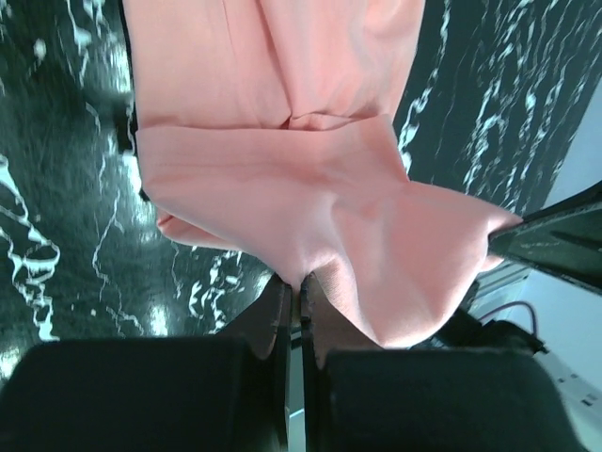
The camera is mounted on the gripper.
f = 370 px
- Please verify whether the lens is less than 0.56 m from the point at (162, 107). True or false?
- true
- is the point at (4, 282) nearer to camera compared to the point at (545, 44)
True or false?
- true
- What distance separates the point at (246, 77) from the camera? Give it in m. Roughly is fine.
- 0.24 m
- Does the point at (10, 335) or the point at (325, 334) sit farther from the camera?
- the point at (10, 335)
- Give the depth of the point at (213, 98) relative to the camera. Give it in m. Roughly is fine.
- 0.23 m
